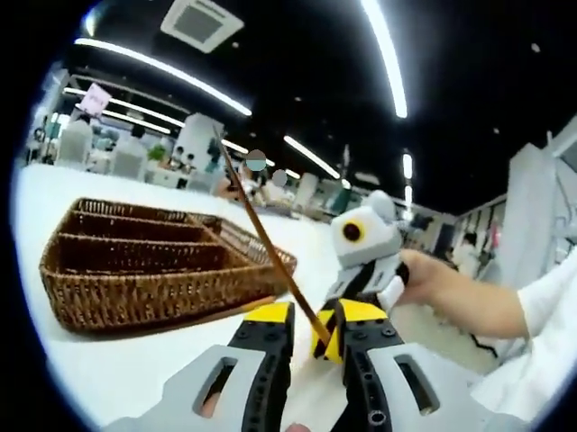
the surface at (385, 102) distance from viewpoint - 2.2 m
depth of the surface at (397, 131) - 2.7 m
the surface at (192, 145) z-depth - 3.1 m
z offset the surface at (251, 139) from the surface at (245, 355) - 3.8 m
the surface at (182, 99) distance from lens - 2.7 m
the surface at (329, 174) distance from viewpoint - 4.4 m
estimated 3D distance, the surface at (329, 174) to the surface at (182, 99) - 3.8 m
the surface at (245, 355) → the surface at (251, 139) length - 4.4 m
